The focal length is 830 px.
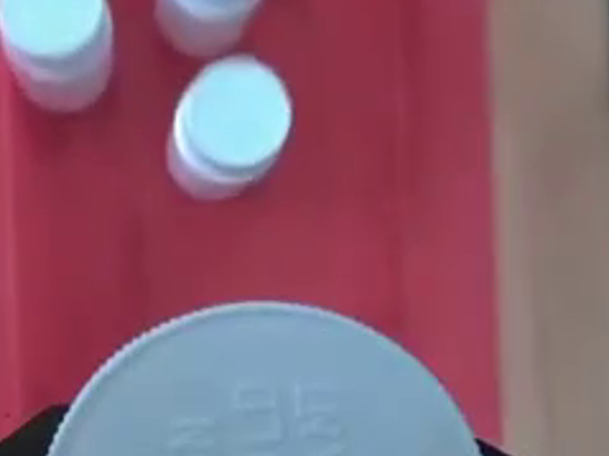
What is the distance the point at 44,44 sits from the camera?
271 millimetres

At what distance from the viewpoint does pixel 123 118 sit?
0.345 meters

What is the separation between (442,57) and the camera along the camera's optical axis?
0.377 metres

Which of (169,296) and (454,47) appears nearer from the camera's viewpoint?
(169,296)

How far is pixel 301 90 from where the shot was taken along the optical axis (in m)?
0.365

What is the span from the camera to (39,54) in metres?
0.271

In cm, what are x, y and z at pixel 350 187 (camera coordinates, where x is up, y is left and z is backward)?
(1.7, -1.8, -36.5)

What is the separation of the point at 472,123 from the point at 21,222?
0.648 ft

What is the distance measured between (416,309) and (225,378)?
0.959ft

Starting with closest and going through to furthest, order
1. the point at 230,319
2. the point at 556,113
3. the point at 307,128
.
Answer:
the point at 230,319
the point at 307,128
the point at 556,113

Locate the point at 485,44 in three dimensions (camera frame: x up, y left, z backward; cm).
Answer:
(7.8, -7.5, -38.0)

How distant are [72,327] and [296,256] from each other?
0.100 m

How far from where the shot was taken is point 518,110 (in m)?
0.387

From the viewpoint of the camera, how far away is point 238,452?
7.8 cm

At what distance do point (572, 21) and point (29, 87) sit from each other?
240 mm

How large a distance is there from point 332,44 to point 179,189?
0.091 metres

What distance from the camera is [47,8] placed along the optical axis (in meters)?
0.272

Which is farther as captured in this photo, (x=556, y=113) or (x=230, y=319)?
(x=556, y=113)

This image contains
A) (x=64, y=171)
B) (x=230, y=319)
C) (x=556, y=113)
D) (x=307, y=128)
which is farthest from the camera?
(x=556, y=113)

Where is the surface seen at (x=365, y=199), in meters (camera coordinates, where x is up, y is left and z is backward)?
(0.011, -0.025, -0.366)

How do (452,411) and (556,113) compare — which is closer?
(452,411)

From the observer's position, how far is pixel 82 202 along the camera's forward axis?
338mm

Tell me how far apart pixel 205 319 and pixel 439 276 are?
293 mm
